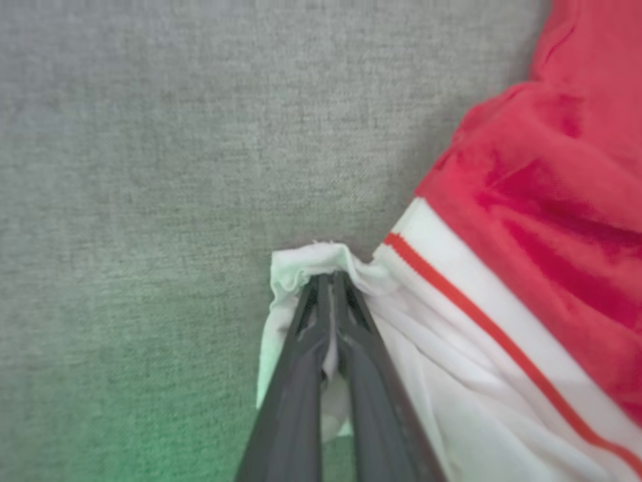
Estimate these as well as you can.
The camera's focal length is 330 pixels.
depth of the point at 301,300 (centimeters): 8.2
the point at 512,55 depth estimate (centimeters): 9.3
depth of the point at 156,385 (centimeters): 8.4
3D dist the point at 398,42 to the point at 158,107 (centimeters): 7.0
